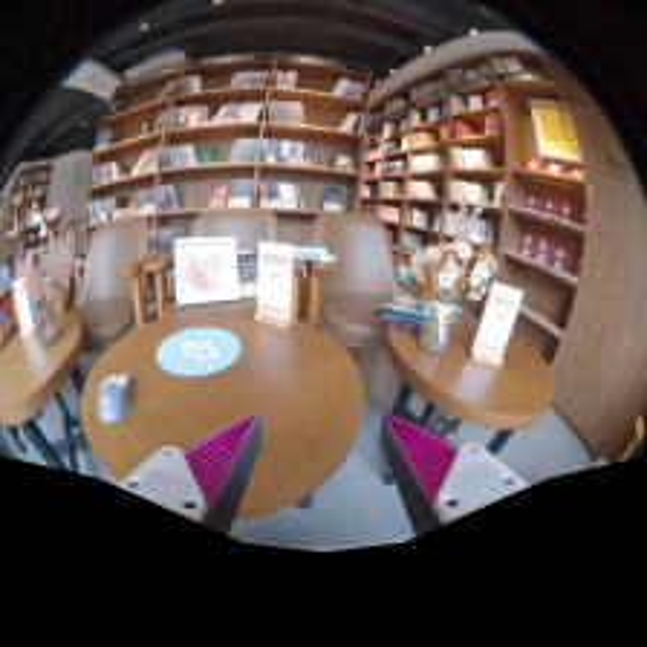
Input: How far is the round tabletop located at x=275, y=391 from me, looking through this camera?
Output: 1.4 feet
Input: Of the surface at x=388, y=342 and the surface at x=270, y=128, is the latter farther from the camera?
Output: yep
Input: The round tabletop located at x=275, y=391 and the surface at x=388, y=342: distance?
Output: 1.2 feet
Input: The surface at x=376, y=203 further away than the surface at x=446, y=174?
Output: yep
